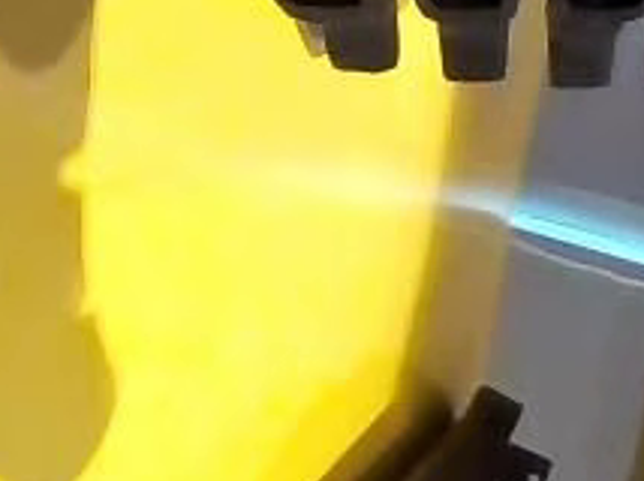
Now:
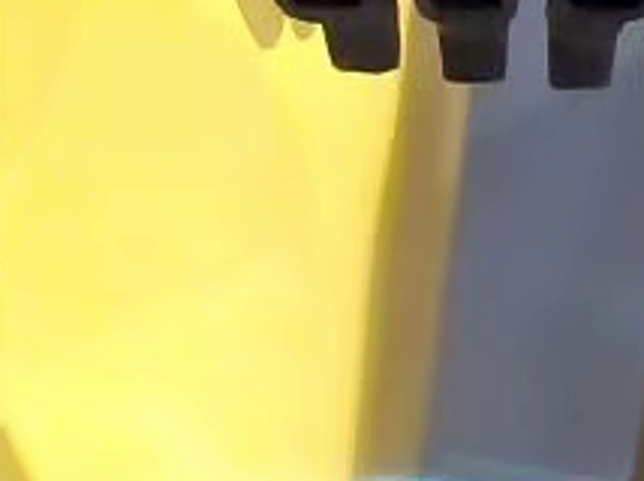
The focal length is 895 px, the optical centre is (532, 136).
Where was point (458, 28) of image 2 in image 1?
on the gripper
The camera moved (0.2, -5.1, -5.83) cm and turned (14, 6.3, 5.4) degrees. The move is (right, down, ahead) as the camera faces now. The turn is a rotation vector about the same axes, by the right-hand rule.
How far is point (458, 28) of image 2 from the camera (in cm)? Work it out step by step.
Match in image 1: it moves with the camera, so can't triangulate
Depth by eye ~ 11.8 cm
